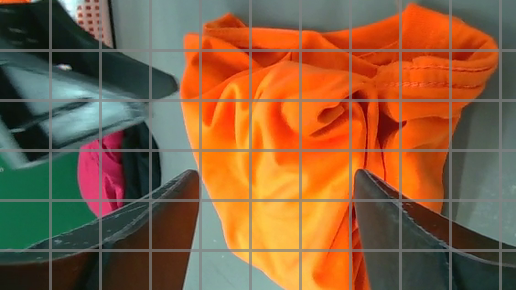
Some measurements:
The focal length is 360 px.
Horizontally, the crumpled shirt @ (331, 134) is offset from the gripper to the right.
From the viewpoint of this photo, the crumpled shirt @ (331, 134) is seventeen centimetres away.
